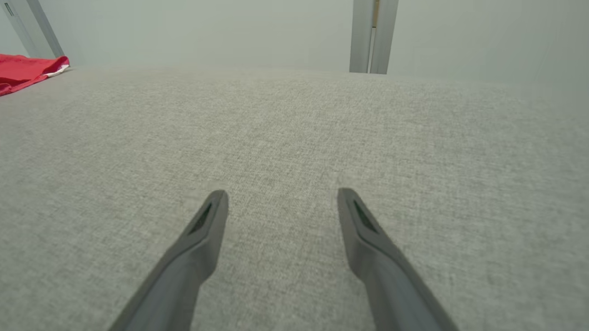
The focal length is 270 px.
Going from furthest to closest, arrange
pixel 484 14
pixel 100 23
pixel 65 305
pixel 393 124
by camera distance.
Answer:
pixel 100 23, pixel 484 14, pixel 393 124, pixel 65 305

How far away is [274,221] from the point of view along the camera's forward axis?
115mm

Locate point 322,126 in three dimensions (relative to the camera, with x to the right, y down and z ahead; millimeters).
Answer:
(17, -24, 174)

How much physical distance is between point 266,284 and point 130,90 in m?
0.237

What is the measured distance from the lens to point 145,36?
0.728 meters

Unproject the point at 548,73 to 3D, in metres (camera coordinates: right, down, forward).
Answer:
(0.417, -0.151, 0.473)

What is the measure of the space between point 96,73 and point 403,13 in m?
0.487

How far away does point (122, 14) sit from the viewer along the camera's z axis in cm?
71.0

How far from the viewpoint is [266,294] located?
9.1 centimetres

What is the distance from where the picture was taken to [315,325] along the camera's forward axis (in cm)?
8.4

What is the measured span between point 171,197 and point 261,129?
71mm

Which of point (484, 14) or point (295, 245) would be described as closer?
point (295, 245)

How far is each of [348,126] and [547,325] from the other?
12.3 cm

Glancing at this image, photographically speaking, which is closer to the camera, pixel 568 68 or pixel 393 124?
pixel 393 124

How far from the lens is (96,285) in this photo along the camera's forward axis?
0.314 ft

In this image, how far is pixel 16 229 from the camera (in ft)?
0.392

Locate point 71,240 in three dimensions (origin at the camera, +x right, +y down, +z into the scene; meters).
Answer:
(-0.099, 0.034, 0.112)

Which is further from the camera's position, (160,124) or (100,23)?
(100,23)

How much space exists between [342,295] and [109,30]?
970 millimetres

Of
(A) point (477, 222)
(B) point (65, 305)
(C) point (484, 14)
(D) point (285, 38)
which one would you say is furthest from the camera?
(D) point (285, 38)

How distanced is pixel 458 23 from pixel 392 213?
498mm

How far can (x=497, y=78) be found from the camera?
503mm

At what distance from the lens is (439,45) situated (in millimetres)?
505
